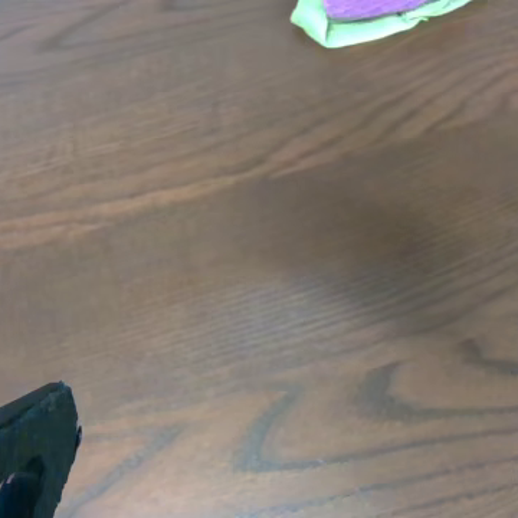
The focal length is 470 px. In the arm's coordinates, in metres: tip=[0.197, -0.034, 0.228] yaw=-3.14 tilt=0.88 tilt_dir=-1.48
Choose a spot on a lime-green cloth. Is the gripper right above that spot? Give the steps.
Lime-green cloth: at (337, 33)
Where the gripper would land: (336, 465)
Error right in the picture: about 0.012 m
Error up in the picture: about 0.388 m
Picture right, in the arm's axes = (cos(yaw), sin(yaw)) = (cos(-3.14), sin(-3.14)) = (-1.000, -0.002)
Picture up, in the arm's axes = (-sin(yaw), cos(yaw)) = (0.002, -1.000)
Move = error right * picture right + error up * picture up = 0.012 * (-1.000, -0.002) + 0.388 * (0.002, -1.000) = (-0.011, -0.388) m
New position = tip + move = (0.197, -0.034) + (-0.011, -0.388) = (0.186, -0.422) m
Distance to move = sqrt((-0.011)^2 + (-0.388)^2) = 0.388 m
Lined up (within 0.02 m)? 0.388 >= 0.02, so no
